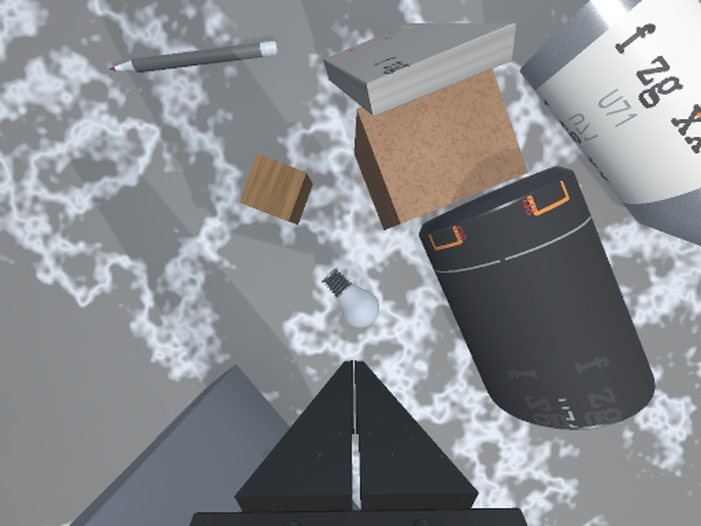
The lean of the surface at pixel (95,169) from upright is 90°.
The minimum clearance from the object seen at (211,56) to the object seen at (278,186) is 7 centimeters.
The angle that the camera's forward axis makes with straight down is 4°.
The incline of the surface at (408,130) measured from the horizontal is 0°.
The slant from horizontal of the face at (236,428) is 90°.
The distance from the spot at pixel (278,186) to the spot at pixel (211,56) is 10 centimeters.
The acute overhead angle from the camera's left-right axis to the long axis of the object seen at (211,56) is 7°.
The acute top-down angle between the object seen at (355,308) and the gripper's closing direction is 48°.
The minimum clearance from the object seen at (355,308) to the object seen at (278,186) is 4 centimeters.
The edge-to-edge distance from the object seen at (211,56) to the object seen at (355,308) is 14 centimeters.
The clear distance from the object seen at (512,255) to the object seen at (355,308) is 4 centimeters.
